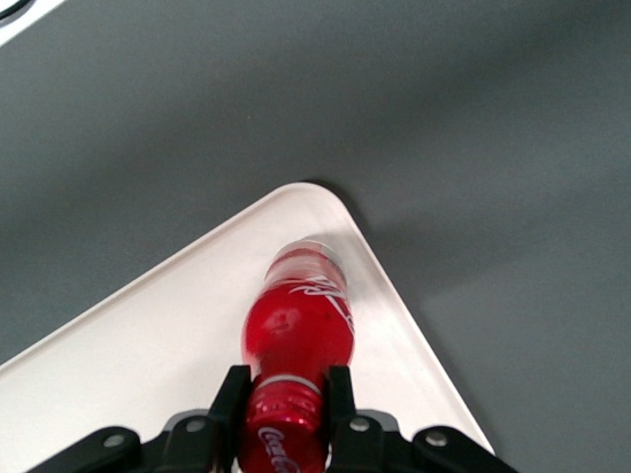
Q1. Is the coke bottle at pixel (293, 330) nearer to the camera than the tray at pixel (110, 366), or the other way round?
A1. the coke bottle

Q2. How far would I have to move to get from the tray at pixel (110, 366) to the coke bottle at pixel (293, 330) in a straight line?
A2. about 9.0 inches

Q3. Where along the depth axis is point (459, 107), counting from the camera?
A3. about 11.6 inches

